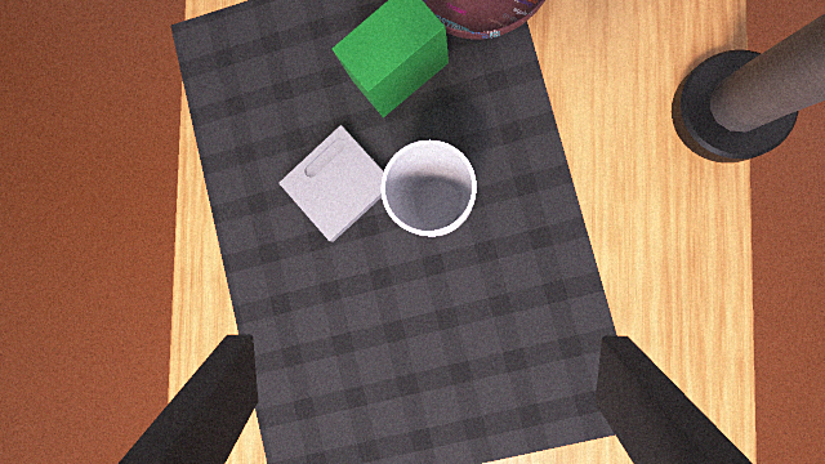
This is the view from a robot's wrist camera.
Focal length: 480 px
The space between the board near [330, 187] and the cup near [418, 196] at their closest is 0.7 in.
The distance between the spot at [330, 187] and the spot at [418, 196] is 3.1 in.
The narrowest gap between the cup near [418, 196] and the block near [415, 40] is 2.4 in.
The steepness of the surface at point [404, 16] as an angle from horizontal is 0 deg.
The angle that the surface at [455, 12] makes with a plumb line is 90 deg.
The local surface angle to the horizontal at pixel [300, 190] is 0 deg.
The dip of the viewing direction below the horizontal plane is 83 deg.
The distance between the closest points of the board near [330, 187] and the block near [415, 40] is 1.3 in.
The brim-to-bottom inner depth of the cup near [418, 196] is 3.9 in.
